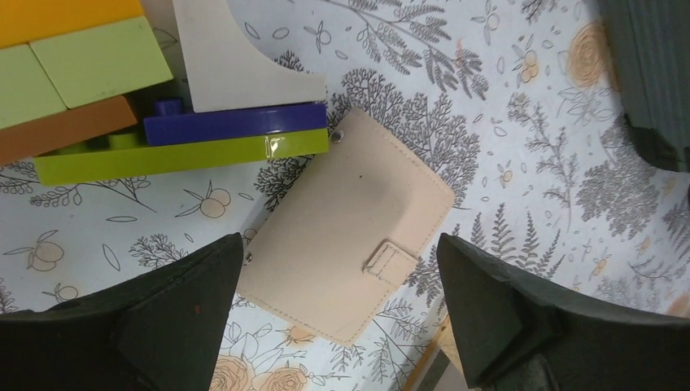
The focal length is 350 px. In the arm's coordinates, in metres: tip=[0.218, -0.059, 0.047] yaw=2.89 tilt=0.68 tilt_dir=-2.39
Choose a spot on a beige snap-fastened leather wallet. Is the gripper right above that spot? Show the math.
Beige snap-fastened leather wallet: pixel (338, 243)
Going straight down, the gripper lands at: (323, 224)
Gap right in the picture ≈ 0.007 m
Gap up in the picture ≈ -0.011 m
Picture right, in the arm's axes = (cos(yaw), sin(yaw)) = (cos(2.89), sin(2.89)) = (-0.969, 0.249)
Picture up, in the arm's axes = (-sin(yaw), cos(yaw)) = (-0.249, -0.969)
Move = gap right × picture right + gap up × picture up = 0.007 × (-0.969, 0.249) + (-0.011) × (-0.249, -0.969) = (-0.004, 0.012) m
Goal = tip + move = (0.218, -0.059) + (-0.004, 0.012) = (0.214, -0.047) m
Distance to move = √((-0.004)² + 0.012²) = 0.013 m
Lined up (within 0.02 m)? 0.013 < 0.02, so yes
